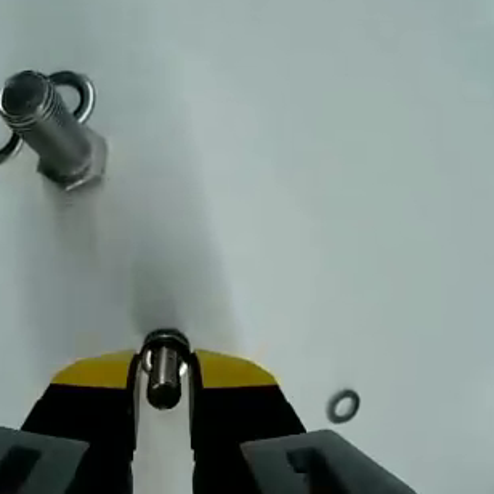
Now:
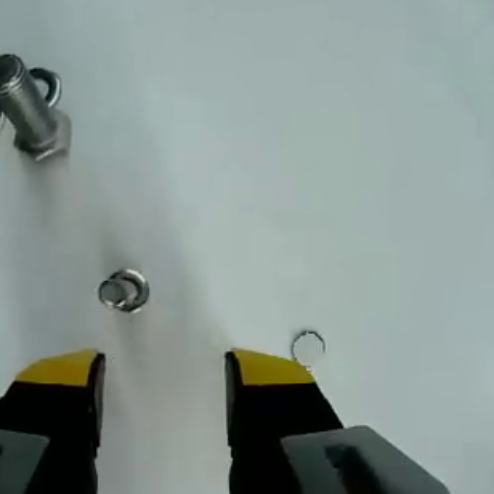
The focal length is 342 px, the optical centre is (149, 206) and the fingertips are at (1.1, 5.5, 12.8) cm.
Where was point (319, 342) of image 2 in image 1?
[354, 402]
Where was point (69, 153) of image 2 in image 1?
[104, 179]
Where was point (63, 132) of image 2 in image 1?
[97, 155]
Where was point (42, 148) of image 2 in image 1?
[72, 177]
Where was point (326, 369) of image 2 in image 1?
[357, 425]
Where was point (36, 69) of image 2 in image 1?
[62, 73]
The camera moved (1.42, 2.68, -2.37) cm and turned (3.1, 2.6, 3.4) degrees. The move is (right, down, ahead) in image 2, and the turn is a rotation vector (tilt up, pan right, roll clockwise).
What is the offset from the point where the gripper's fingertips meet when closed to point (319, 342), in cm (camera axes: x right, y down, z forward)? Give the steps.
Same point in image 1: (354, 402)
Lens distortion: too large to triangulate
Depth by eye ≈ 15.4 cm
Right of the camera ≈ 9.0 cm
Down from the camera ≈ 7.2 cm
From the fingertips = (right, down, depth) − fingertips = (9.0, 7.2, 15.4) − (1.1, 5.5, 12.8) = (7.9, 1.7, 2.6) cm
Between the fingers? no
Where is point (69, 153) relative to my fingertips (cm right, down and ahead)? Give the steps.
Same point in image 1: (104, 179)
Lens distortion: small
Without the rotation = (104, 179) rotated by (-3.1, -2.6, -3.4) degrees = (87, 201)
Disparity in y = 201 − 153 = 48 px
Pixels from centre = 201 − 206 = -5 px
Depth = (focal length × move down − pixels from centre × move ahead) ÷ disparity = (342 × 2.68 − (-5) × (-2.37)) ÷ 48 = (916.56 − 11.85) ÷ 48 = 904.71 ÷ 48 = 18.8 cm
Right of the camera = (x − centre x) × depth ÷ focal length = (69 − 149) × 18.8 ÷ 342 = -4.4 cm
Down from the camera = (y − centre y) × depth ÷ focal length = (153 − 206) × 18.8 ÷ 342 = -2.9 cm
From the fingertips = (right, down, depth) − fingertips = (-4.4, -2.9, 18.8) − (1.1, 5.5, 12.8) = (-5.5, -8.4, 6.0) cm
Between the fingers? no
